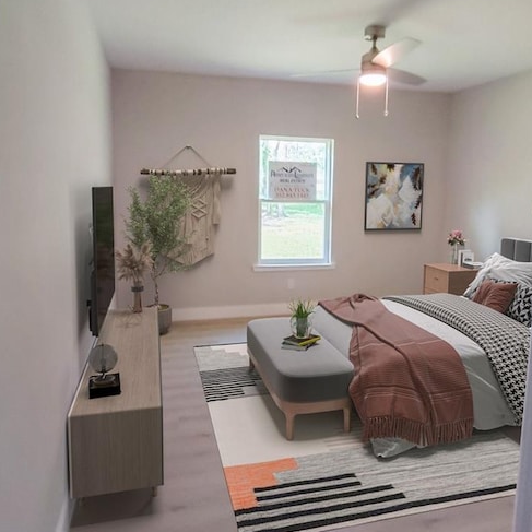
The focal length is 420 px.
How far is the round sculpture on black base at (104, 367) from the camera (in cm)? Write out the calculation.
Edges: (101, 342), (104, 397)
Actual size ≈ 27.1 cm
Size in pixels = √((104 - 101)² + (397 - 342)²) = 55 px
Depth = focal length × actual size / size in pixels = 420 × 27.1 / 55 = 206.9 cm
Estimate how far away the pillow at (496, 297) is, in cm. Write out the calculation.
Edges: (479, 285), (513, 300)
Actual size ≈ 29.6 cm
Size in pixels = √((513 - 479)² + (300 - 285)²) = 37 px
Depth = focal length × actual size / size in pixels = 420 × 29.6 / 37 = 336.0 cm
